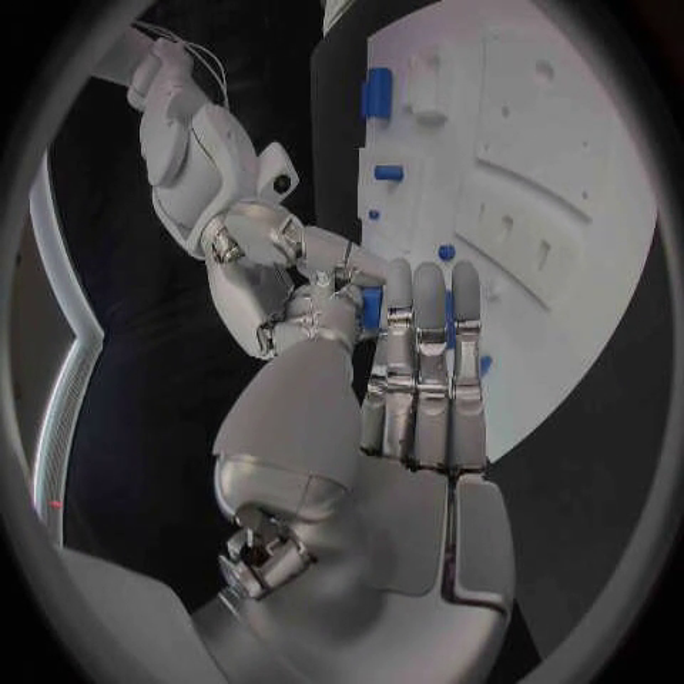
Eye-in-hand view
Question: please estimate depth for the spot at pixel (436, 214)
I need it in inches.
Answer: 7.7 inches

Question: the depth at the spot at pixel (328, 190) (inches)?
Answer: 19.3 inches

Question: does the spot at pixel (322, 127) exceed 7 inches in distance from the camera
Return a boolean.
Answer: true

